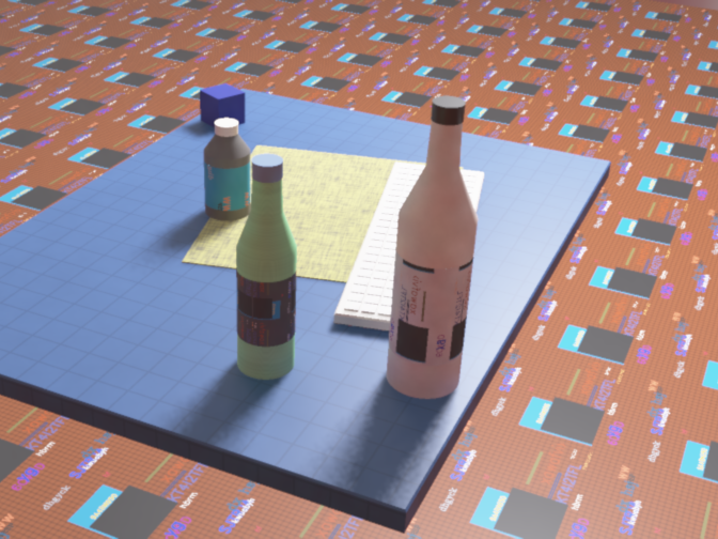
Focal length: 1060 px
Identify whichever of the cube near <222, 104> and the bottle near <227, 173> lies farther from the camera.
cube

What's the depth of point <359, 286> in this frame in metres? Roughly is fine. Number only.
1.2

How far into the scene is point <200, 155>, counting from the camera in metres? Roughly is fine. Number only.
1.6

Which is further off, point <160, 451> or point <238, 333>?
point <160, 451>

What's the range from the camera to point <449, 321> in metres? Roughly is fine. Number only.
1.0

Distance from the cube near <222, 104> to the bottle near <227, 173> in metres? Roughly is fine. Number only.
0.3

